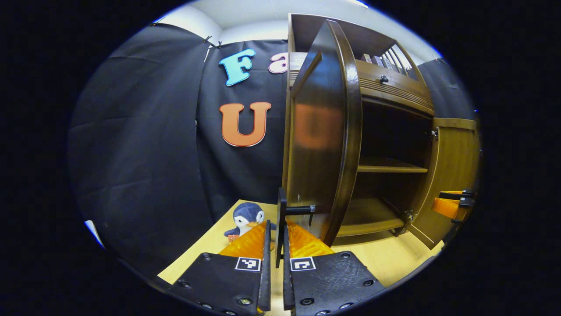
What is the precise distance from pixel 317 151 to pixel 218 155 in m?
0.790

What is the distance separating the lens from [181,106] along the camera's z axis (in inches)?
22.10

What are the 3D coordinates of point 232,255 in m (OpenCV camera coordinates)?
(-0.032, 0.074, 0.069)

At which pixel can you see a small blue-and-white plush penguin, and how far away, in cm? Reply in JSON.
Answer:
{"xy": [246, 218], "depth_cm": 37.4}

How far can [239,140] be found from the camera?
0.801 metres

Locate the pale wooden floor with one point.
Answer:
(390, 259)

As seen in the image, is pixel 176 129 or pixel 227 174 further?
pixel 227 174

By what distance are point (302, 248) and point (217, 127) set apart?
84.5 centimetres

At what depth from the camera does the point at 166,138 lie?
0.513 m

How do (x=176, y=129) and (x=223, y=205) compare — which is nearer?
(x=176, y=129)

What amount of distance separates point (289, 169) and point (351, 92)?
0.295 metres

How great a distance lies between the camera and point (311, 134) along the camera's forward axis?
0.598ft

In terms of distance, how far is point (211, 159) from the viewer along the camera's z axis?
2.730 feet

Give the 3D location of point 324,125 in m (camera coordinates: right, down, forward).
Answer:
(0.046, -0.039, 0.134)

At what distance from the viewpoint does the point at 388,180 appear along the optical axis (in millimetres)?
594

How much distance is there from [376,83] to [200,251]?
0.833 metres

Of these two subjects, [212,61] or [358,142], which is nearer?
[358,142]

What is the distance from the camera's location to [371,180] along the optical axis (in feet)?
2.101

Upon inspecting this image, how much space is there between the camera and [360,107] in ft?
0.284
